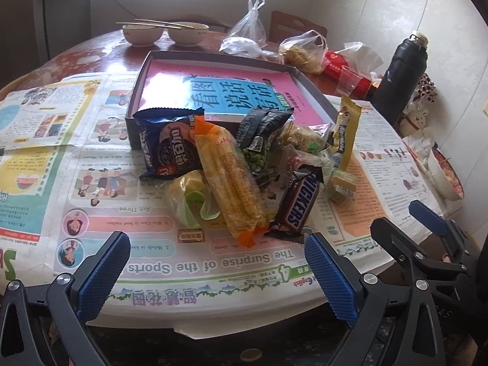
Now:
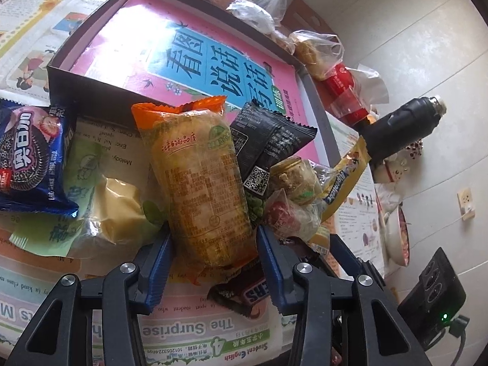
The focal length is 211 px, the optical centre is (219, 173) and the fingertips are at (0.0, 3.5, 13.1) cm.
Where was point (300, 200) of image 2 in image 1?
[311, 151]
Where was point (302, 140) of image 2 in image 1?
[283, 115]
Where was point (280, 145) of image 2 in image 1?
[267, 121]
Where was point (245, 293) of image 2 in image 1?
[287, 219]
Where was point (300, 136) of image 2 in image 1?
[281, 113]
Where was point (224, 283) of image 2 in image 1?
[273, 221]
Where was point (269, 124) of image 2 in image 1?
[262, 113]
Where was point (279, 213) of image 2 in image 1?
[295, 162]
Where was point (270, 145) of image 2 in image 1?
[261, 123]
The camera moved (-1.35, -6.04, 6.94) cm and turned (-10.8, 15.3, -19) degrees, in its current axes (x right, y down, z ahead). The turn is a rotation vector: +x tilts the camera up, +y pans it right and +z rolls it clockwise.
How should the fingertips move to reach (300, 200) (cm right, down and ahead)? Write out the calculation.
Same point in image 1: (311, 151)
Lens distortion: small
Corrected for the turn = (311, 151) rotated by (10.8, -15.3, 19) degrees = (260, 134)
Parallax in y = 134 - 200 = -66 px
Pixels from centre = 134 - 173 = -39 px
Depth = (focal length × move down - pixels from centre × move ahead) / parallax = (211 × (-6.04) - (-39) × 6.94) / (-66) = (-1274.44 - (-270.66)) / (-66) = -1003.78 / (-66) = 15.2 cm
Right of the camera ≈ 6.1 cm
Down from the camera ≈ 2.1 cm
Offset = (right, down, depth) - fingertips = (6.1, 2.1, 15.2) - (0.0, 3.5, 13.1) = (6.1, -1.4, 2.1) cm
If I closed now, would that point be between the fingertips? no
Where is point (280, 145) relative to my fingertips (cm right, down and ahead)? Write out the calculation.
Same point in image 1: (267, 121)
Lens distortion: small
Corrected for the turn = (267, 121) rotated by (10.8, -15.3, 19) degrees = (233, 90)
Parallax in y = 90 - 145 = -55 px
Pixels from centre = 90 - 173 = -83 px
Depth = (focal length × move down - pixels from centre × move ahead) / parallax = (211 × (-6.04) - (-83) × 6.94) / (-55) = (-1274.44 - (-576.02)) / (-55) = -698.42 / (-55) = 12.7 cm
Right of the camera = (x - centre x) × depth / focal length = (280 - 219) × 12.7 / 211 = 3.7 cm
Down from the camera = (y - centre y) × depth / focal length = (145 - 173) × 12.7 / 211 = -1.7 cm
Offset = (right, down, depth) - fingertips = (3.7, -1.7, 12.7) - (0.0, 3.5, 13.1) = (3.7, -5.2, -0.4) cm
If I closed now, would that point be between the fingertips? no
